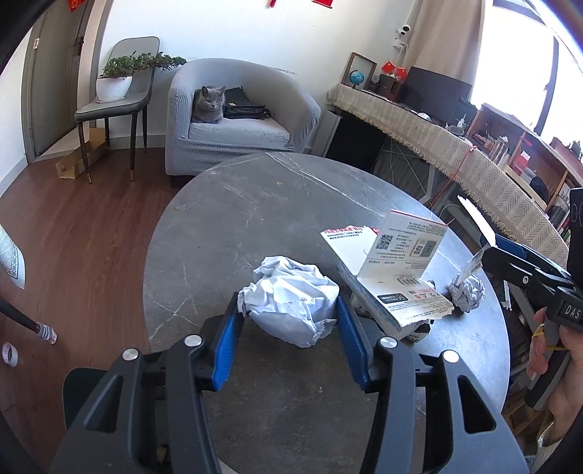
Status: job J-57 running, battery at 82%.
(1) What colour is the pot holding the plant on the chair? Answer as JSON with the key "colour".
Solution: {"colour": "white"}
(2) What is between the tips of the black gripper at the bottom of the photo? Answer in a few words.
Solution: a crumpled white wad
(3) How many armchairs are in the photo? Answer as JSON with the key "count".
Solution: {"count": 1}
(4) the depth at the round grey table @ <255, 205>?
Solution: 23 cm
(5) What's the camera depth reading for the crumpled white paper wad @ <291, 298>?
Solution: 10 cm
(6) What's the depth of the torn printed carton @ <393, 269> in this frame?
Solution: 15 cm
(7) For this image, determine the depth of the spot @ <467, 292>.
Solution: 18 cm
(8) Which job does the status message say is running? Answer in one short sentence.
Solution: The job running is J-57.
